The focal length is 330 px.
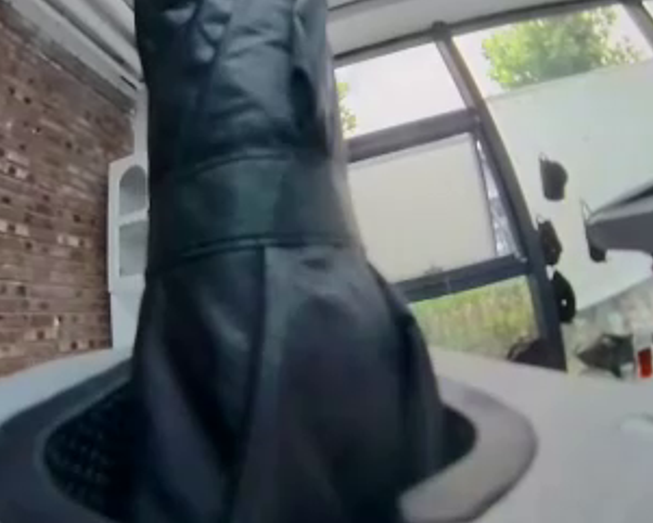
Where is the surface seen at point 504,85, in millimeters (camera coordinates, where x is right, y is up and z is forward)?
(1077, 945, 1663)

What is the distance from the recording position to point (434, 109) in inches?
69.15

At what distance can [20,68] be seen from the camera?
2.667 ft

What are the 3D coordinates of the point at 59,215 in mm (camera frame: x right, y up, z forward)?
(-1108, 142, 1078)

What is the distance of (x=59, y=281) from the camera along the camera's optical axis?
1.07 m

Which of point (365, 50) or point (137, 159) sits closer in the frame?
point (137, 159)

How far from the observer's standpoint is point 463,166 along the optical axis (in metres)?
1.77

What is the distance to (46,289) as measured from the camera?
100.3cm

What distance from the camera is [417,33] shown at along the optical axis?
172.9 centimetres

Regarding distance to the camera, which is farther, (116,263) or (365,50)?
(365,50)

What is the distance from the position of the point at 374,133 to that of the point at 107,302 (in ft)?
5.35

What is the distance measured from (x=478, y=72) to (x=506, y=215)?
2.787ft

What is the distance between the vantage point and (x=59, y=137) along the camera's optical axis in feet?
3.50

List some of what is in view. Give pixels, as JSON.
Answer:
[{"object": "umbrella", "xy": [261, 346]}]

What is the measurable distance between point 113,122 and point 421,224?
1.82m

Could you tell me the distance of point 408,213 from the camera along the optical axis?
1814mm

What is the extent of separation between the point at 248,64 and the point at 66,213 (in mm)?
1503
